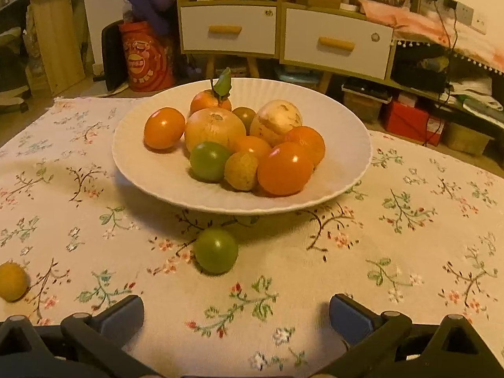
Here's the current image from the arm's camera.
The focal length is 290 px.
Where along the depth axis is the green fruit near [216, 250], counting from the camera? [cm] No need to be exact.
About 17 centimetres.
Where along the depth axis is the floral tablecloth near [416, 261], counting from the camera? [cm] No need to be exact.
About 17 centimetres.
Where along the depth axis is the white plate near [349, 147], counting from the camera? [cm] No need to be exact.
About 22 centimetres.
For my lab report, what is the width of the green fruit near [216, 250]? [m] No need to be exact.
About 0.03 metres.
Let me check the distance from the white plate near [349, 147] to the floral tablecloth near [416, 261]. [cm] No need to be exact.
About 10 centimetres.
